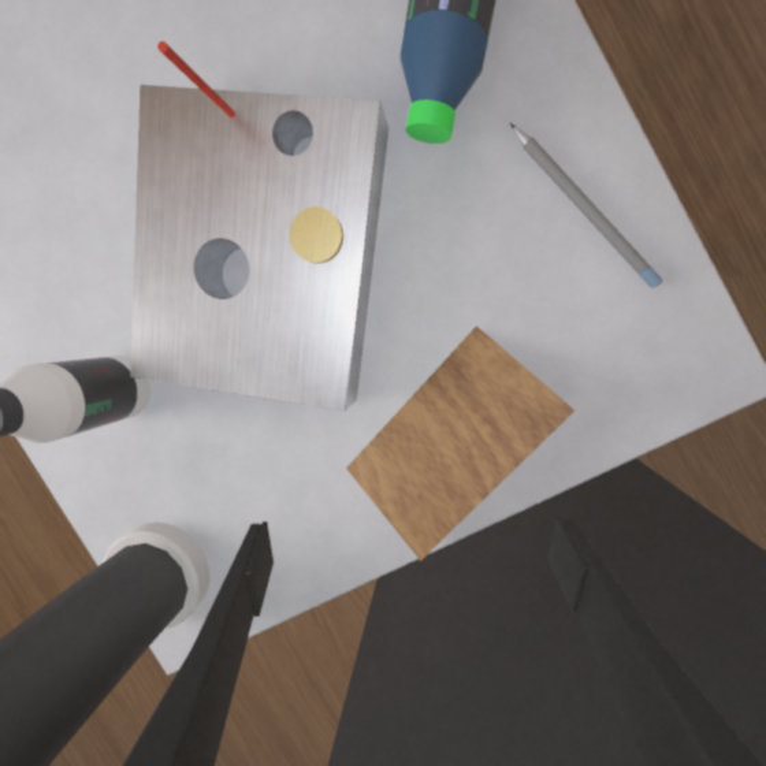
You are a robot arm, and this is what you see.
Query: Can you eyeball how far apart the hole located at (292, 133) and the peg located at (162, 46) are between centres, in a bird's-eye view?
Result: Approx. 4.3 cm
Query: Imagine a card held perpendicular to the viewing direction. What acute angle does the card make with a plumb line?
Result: Approx. 78 deg
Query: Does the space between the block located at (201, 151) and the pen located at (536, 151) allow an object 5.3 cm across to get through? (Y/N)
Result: Y
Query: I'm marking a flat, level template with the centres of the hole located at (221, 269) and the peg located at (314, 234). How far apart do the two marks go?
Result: Approx. 7.2 cm
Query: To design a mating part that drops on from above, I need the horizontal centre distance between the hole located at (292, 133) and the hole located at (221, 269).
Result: Approx. 9.9 cm
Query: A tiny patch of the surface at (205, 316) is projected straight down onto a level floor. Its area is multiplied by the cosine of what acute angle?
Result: Approx. 0 deg
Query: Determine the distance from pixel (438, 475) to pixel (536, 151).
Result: Approx. 23.0 cm
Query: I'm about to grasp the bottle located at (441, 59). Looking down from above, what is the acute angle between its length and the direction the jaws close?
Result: Approx. 79 deg
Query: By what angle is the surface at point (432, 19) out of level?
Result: Approx. 14 deg
